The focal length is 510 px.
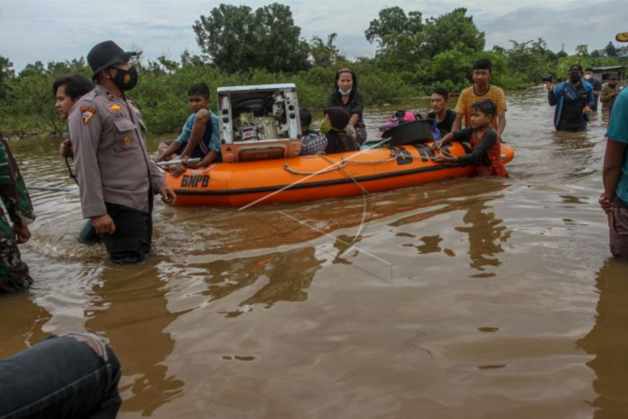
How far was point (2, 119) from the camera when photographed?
860 inches

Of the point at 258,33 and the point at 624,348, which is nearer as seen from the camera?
the point at 624,348

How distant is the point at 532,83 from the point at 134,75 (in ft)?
109

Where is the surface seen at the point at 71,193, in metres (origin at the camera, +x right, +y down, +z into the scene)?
(-3.41, -0.23, 7.12)

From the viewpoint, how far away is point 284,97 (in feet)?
19.1

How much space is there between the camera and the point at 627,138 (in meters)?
2.79

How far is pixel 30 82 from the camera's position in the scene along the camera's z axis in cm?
2058

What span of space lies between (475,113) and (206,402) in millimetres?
5029

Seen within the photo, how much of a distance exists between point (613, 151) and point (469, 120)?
396 cm

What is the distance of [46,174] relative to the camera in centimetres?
933

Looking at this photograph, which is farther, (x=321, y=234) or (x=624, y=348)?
(x=321, y=234)

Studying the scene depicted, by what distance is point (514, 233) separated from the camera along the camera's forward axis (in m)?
3.96

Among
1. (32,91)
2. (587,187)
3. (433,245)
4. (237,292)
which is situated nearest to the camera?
(237,292)

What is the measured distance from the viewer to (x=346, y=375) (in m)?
2.22

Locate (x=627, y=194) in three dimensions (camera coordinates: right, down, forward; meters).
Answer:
(1.83, -0.09, 2.96)

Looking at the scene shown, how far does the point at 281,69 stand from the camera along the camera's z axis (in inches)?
1207

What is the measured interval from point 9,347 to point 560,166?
252 inches

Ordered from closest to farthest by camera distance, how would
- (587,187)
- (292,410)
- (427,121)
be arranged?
(292,410), (587,187), (427,121)

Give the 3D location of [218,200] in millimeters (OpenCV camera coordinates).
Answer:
(-1085, -107, 5723)

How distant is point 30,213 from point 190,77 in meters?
19.2

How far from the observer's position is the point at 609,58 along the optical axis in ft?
132

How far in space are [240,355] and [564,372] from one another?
1.46 m
